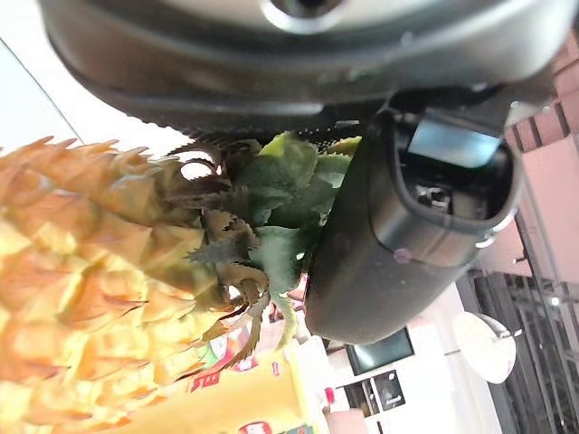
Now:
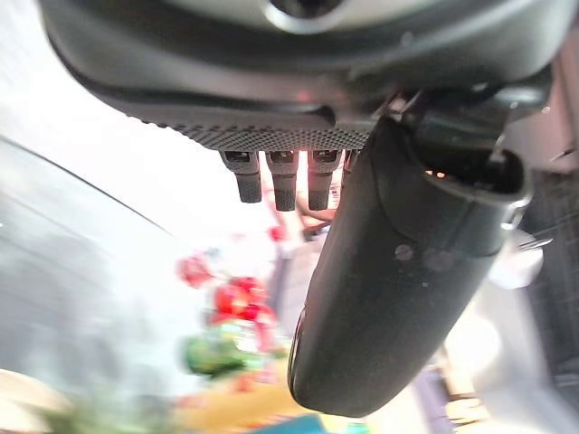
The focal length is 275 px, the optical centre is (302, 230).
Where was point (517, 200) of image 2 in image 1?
on the gripper
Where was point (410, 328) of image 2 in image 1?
on the gripper
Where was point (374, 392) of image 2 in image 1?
on the gripper
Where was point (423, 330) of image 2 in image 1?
on the gripper
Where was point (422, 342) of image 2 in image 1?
on the gripper
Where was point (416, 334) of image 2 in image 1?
on the gripper
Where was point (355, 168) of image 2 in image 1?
on the gripper
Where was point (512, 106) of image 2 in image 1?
on the gripper
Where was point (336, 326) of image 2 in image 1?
on the gripper
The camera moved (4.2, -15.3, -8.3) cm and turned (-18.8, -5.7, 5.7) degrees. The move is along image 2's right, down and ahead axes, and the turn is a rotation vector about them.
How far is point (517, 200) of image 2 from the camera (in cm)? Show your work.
In image 1: it moves with the camera, so can't triangulate
Depth ~ 4.9 cm
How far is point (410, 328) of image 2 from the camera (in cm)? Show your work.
In image 1: it moves with the camera, so can't triangulate
Depth ~ 6.5 cm
